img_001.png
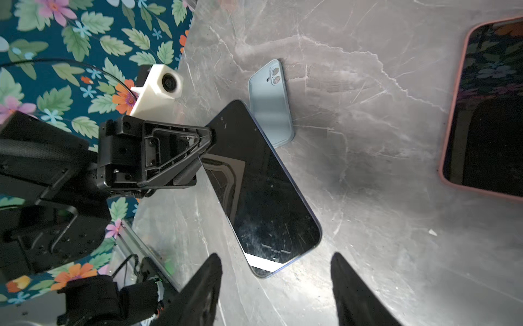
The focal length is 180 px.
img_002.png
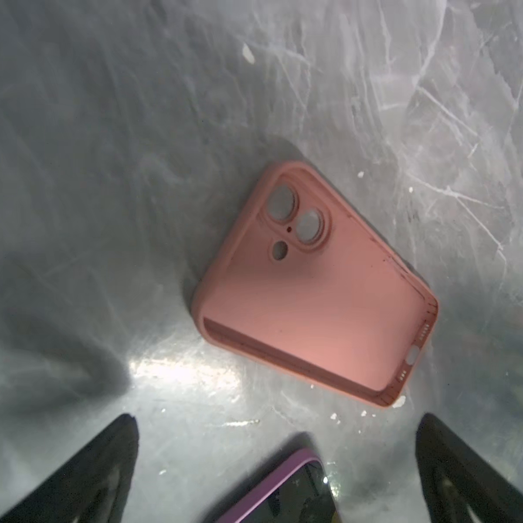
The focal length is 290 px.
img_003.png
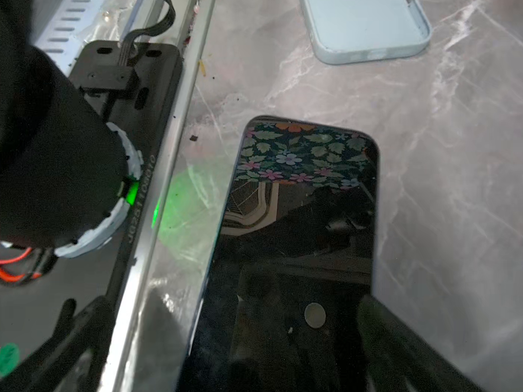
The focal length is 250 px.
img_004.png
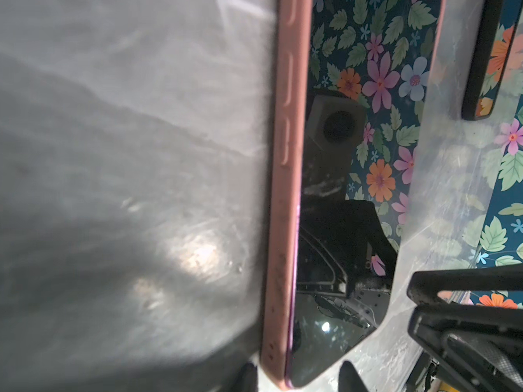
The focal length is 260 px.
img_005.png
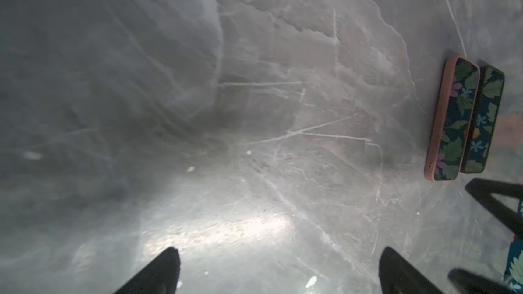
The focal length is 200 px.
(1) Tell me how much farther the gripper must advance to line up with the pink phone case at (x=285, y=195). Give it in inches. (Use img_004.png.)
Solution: The pink phone case at (x=285, y=195) is 0.4 in ahead.
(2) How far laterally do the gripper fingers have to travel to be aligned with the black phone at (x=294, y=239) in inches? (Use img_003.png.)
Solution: Around 1.3 in to the right.
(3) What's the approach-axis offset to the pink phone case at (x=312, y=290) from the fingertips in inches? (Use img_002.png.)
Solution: The pink phone case at (x=312, y=290): 2.3 in.
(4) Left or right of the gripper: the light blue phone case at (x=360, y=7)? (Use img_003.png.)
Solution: Right, I think.
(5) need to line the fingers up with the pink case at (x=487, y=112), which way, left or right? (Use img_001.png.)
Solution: Right, as far as I can tell.
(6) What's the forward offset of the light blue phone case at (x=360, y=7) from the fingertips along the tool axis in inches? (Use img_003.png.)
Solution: Roughly 5.9 in ahead of the tips.
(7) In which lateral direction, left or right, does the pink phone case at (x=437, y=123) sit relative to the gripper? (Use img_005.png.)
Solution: Right, no doubt.
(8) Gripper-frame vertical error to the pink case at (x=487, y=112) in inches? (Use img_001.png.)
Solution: I'd say 1.9 in up.
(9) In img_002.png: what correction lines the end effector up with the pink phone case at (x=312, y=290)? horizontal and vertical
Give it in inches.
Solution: Approximately 0.7 in to the right and 0.6 in up.
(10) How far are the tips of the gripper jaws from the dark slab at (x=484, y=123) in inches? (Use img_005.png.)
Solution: The gap is 15.1 in.
